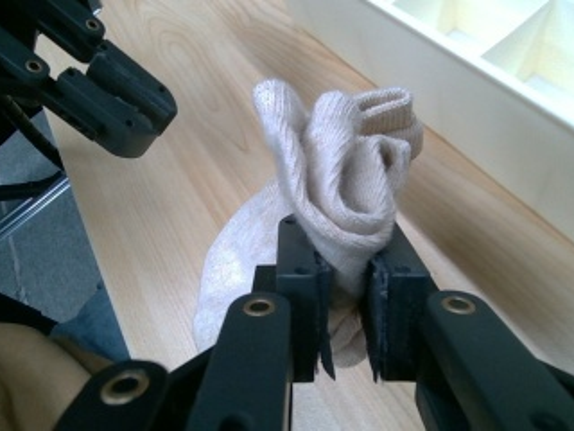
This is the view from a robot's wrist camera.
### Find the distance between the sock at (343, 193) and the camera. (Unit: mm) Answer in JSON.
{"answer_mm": 83}

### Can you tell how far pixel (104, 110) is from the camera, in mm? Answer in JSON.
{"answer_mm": 156}

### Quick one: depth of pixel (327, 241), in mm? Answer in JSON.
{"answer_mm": 78}

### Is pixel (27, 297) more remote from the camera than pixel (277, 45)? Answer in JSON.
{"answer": true}

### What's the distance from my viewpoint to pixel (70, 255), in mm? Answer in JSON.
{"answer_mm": 1199}

